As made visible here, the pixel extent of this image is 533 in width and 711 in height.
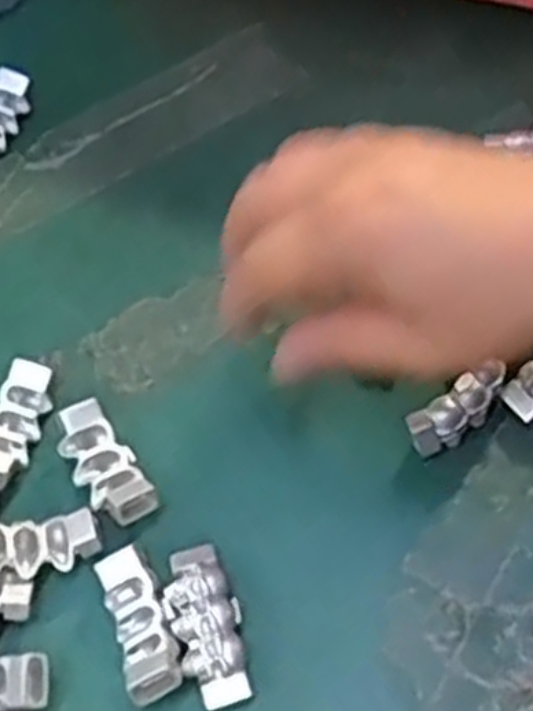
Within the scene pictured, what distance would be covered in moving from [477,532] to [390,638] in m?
0.045

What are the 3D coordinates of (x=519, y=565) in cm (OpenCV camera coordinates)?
(8.1, 6.6, 32.1)

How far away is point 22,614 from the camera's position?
1.046 ft

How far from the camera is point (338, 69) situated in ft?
1.474

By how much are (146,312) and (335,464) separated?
0.097 meters

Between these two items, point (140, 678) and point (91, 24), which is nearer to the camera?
point (140, 678)

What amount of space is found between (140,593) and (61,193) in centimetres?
17.7

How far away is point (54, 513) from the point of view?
1.132 ft

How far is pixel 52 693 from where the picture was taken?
31.3 centimetres

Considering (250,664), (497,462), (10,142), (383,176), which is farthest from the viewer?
(10,142)

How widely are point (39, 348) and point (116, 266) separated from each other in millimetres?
45

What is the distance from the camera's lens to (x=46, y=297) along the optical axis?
387 millimetres

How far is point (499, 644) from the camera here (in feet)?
1.015

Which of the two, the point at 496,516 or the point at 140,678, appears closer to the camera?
the point at 140,678

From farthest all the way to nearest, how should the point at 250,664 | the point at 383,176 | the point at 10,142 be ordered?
the point at 10,142
the point at 250,664
the point at 383,176

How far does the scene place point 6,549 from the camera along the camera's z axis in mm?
325

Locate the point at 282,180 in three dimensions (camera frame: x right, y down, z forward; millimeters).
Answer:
(5, -54, 304)

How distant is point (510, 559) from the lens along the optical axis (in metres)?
0.323

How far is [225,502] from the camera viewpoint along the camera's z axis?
1.117ft

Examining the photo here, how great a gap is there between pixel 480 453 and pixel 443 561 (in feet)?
0.134

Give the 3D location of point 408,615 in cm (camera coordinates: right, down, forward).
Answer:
(4.4, 8.0, 31.6)

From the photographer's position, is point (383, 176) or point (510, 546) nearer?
point (383, 176)

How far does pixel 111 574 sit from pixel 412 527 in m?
0.098
